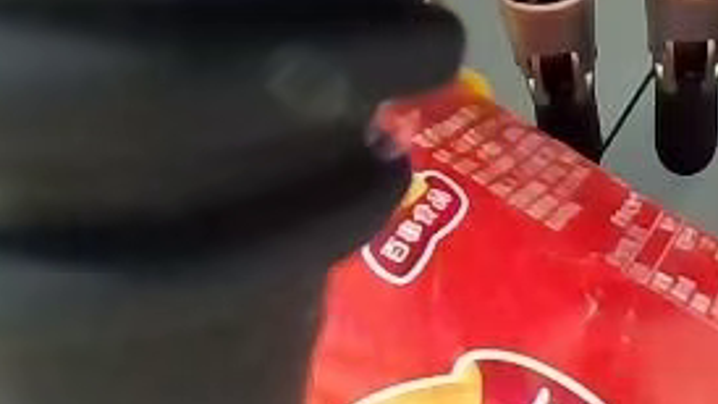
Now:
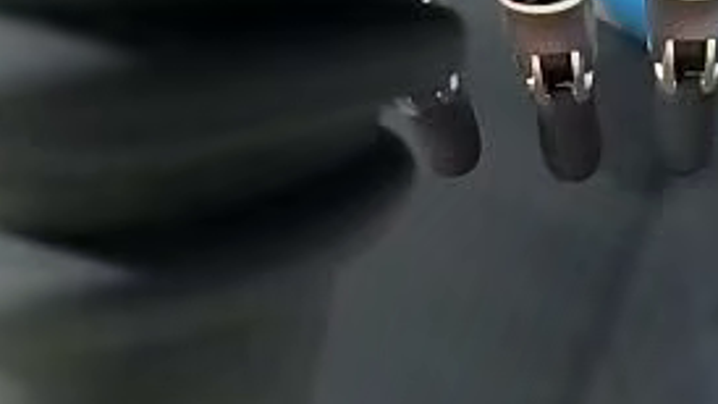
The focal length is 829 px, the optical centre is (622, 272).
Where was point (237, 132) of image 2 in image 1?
on the gripper
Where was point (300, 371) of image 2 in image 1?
on the gripper
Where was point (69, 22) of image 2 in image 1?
on the gripper
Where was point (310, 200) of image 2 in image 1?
on the gripper
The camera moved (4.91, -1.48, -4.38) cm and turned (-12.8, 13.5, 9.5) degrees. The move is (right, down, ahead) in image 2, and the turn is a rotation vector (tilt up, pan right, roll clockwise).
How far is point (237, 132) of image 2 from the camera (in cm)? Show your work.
Same point in image 1: it moves with the camera, so can't triangulate
Estimated depth ≈ 5.0 cm
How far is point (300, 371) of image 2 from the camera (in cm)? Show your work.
Same point in image 1: it moves with the camera, so can't triangulate
Estimated depth ≈ 6.1 cm
